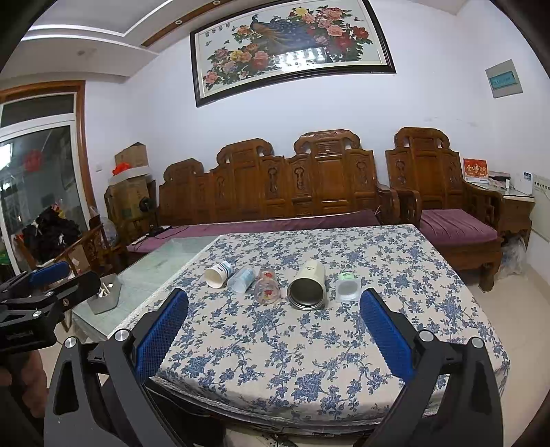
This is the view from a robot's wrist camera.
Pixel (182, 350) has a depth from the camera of 0.392 metres.
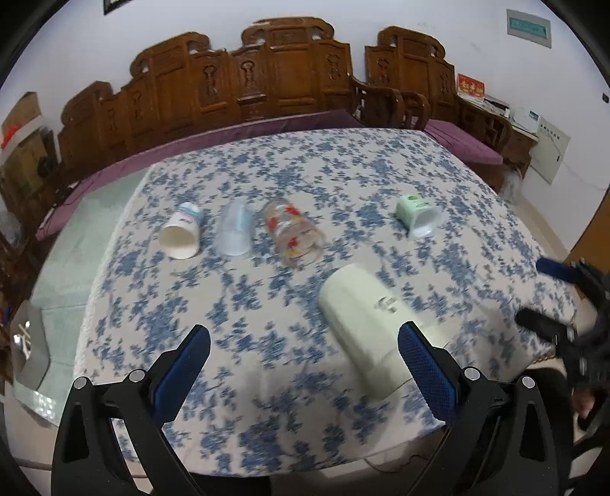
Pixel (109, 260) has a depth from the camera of 0.360 metres.
